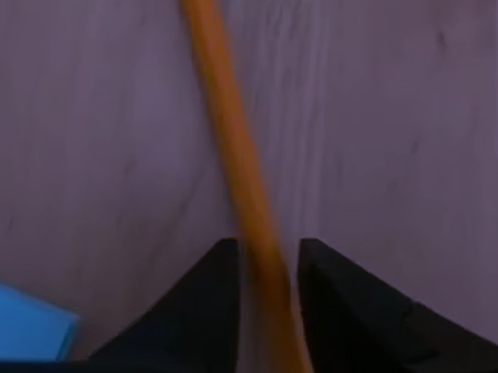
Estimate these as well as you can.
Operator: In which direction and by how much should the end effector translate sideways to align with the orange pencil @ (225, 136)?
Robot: Left by 0.4 inches
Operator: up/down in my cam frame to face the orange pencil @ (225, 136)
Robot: Up
